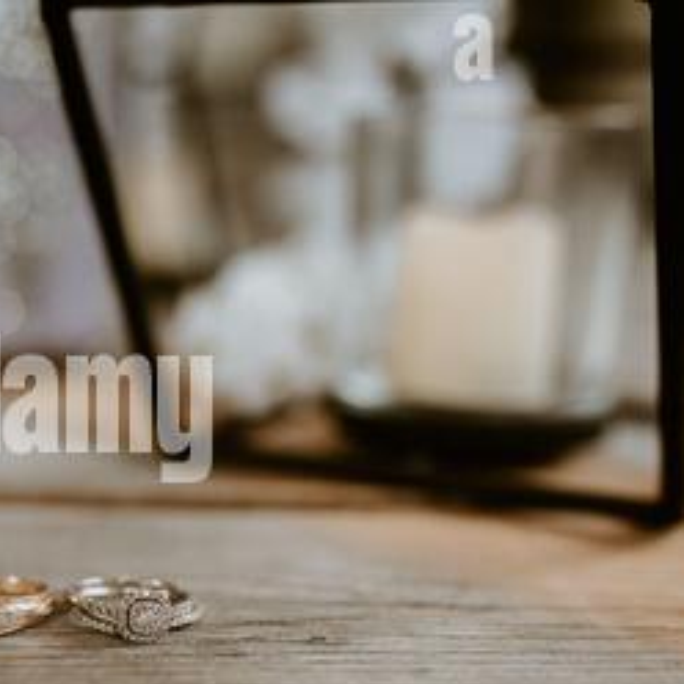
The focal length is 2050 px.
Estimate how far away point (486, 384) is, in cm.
40.2
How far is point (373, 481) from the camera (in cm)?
39.0
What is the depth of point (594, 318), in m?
0.418
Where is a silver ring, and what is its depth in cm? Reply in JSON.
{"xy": [133, 608], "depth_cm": 29.8}
